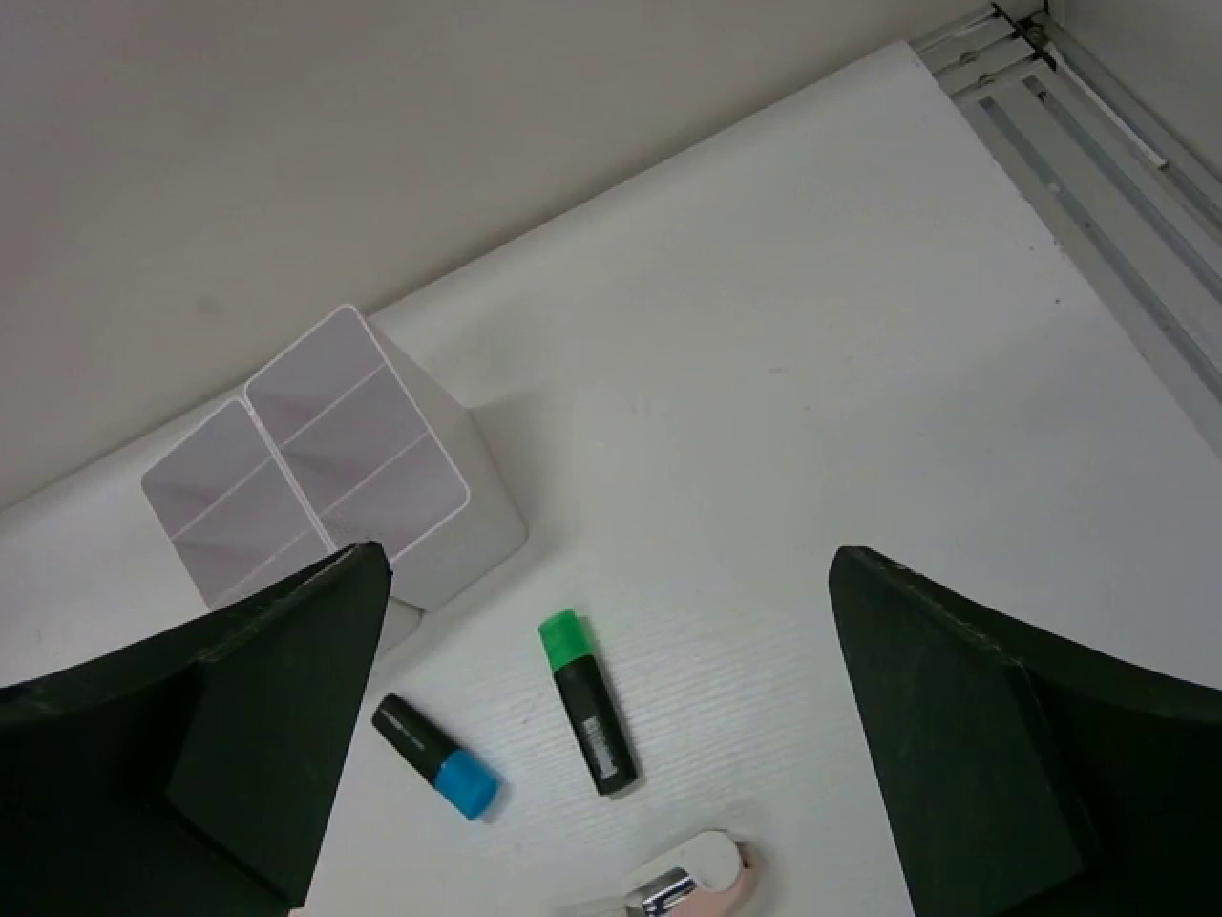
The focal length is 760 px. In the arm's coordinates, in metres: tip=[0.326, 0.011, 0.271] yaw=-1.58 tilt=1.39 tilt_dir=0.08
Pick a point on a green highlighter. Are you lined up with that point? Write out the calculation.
Green highlighter: pixel (589, 698)
Spot straight below the gripper: (849, 749)
Offset right in the picture: about -0.134 m
Offset up in the picture: about 0.033 m
Picture right, in the arm's axes = (cos(yaw), sin(yaw)) = (cos(-1.58), sin(-1.58)) = (-0.009, -1.000)
Picture up, in the arm's axes = (-sin(yaw), cos(yaw)) = (1.000, -0.009)
Move = offset right * picture right + offset up * picture up = -0.134 * (-0.009, -1.000) + 0.033 * (1.000, -0.009) = (0.034, 0.134) m
Goal = tip + move = (0.326, 0.011) + (0.034, 0.134) = (0.360, 0.145) m
Length of the move = sqrt(0.034^2 + 0.134^2) = 0.138 m
Lined up (within 0.02 m)? 0.138 >= 0.02, so no
